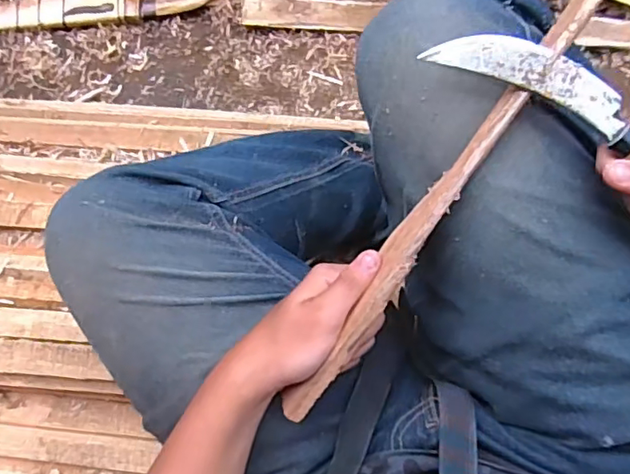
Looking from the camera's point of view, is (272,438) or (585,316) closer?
(585,316)

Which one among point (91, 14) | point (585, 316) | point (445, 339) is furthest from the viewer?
point (91, 14)

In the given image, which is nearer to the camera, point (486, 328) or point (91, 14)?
point (486, 328)

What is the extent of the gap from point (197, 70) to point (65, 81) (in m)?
0.238

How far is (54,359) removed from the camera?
554 millimetres

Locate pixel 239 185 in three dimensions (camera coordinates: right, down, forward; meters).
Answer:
(-0.068, -0.047, 0.486)

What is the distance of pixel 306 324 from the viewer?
1.192 feet

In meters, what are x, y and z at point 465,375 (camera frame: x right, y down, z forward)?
(0.102, 0.093, 0.400)

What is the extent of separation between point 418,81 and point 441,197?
0.075 meters

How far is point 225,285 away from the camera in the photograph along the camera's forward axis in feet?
1.400

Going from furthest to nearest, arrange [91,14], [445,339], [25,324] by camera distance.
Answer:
[91,14] > [25,324] > [445,339]

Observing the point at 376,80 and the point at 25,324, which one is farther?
the point at 25,324

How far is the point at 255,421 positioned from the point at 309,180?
0.803ft

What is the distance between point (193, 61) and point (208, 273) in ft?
2.168

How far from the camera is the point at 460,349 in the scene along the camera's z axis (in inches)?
15.31

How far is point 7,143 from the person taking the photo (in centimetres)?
73.7

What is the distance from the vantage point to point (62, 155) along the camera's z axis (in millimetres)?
745

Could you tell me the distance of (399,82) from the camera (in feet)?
1.170

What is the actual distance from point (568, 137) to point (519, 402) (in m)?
0.168

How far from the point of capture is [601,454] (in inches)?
13.88

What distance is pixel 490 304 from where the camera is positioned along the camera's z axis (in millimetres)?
360

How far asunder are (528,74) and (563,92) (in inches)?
0.83

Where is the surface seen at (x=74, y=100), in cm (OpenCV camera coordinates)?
(-42.3, -24.0, 93.2)
